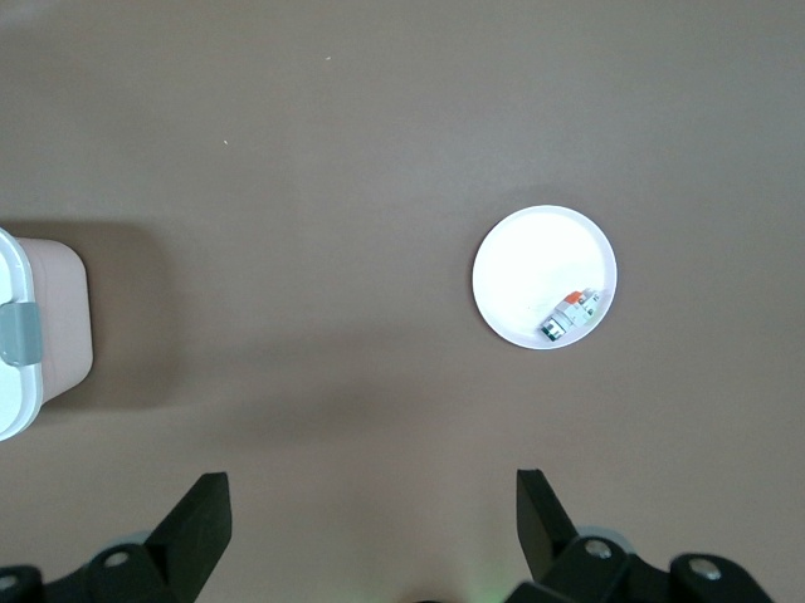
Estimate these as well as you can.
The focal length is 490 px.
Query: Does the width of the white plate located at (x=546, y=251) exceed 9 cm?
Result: Yes
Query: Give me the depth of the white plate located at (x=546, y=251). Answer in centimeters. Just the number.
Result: 62.7
